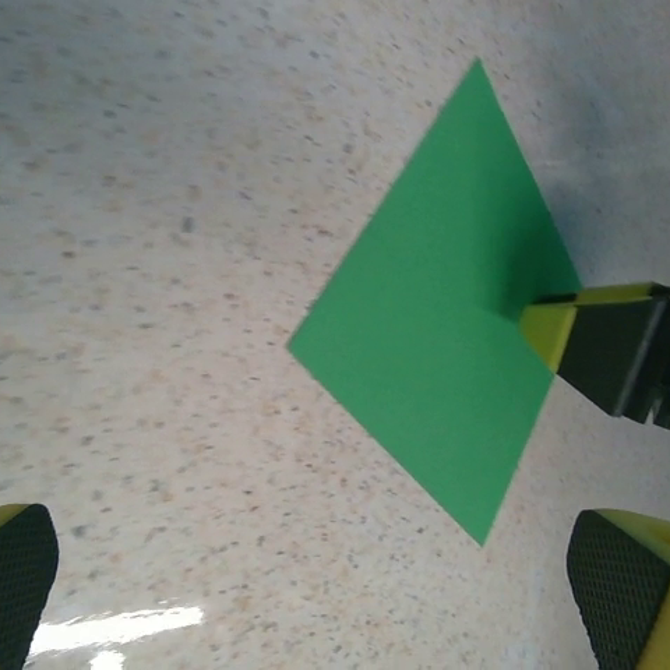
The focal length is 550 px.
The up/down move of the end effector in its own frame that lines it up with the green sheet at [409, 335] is 4.9 cm down.
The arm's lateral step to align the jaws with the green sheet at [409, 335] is 4.8 cm to the right.
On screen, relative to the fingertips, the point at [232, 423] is higher.
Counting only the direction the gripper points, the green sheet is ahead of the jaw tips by 17.0 cm.
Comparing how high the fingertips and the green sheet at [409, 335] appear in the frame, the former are lower.
